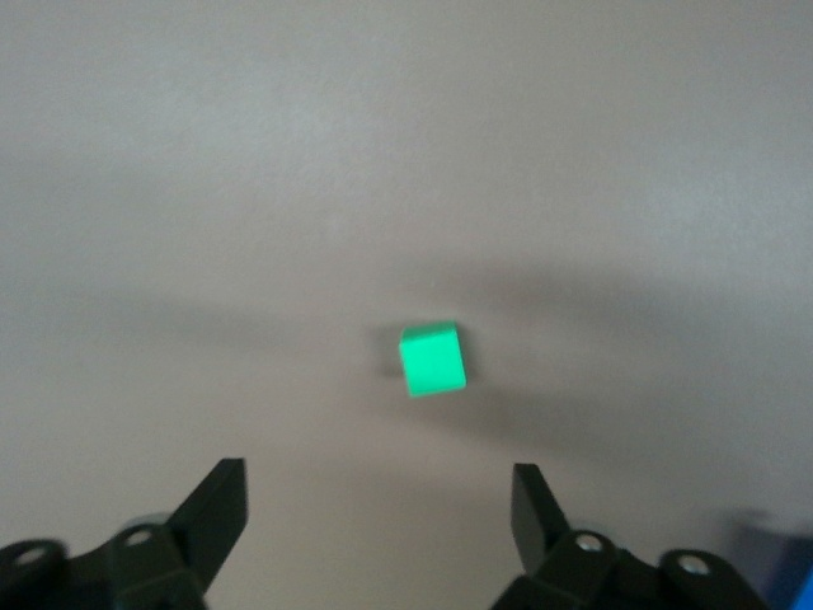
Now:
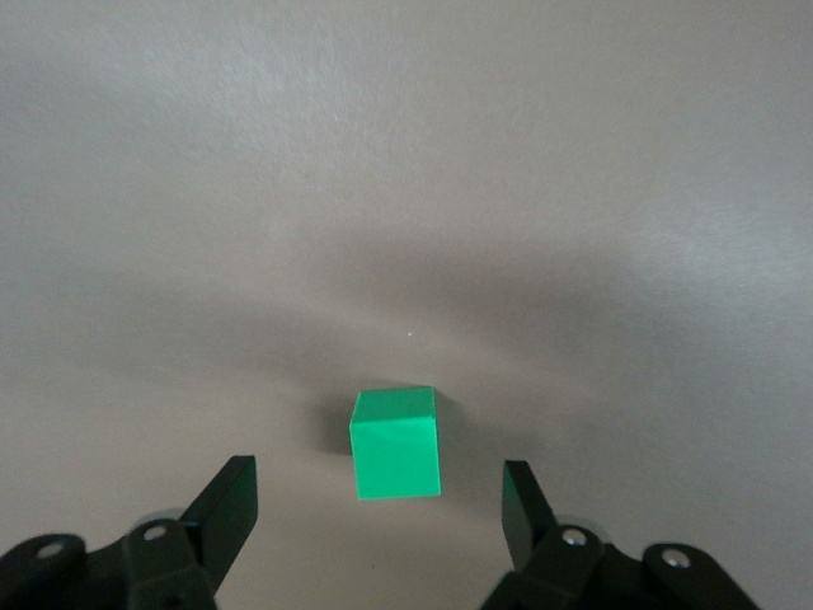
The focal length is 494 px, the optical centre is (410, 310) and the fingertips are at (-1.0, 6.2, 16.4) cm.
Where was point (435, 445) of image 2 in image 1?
[459, 350]
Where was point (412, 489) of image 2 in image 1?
[445, 384]
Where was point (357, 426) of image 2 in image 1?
[404, 344]
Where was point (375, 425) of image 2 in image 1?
[416, 342]
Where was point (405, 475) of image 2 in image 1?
[442, 373]
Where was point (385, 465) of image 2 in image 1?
[428, 367]
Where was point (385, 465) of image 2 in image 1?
[428, 367]
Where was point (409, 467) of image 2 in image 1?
[444, 367]
